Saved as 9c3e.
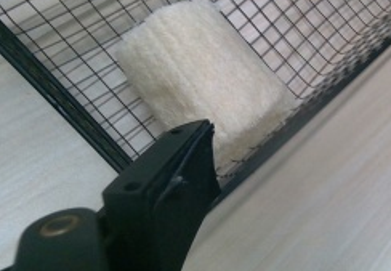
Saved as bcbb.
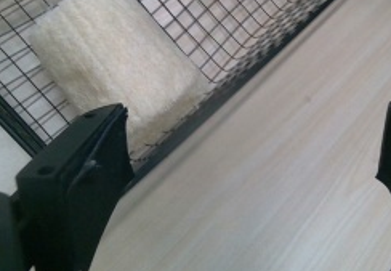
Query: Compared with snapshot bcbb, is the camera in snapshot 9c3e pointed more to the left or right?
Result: Left.
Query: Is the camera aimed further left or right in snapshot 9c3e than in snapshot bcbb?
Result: Left.
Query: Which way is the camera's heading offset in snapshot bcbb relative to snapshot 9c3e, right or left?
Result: Right.
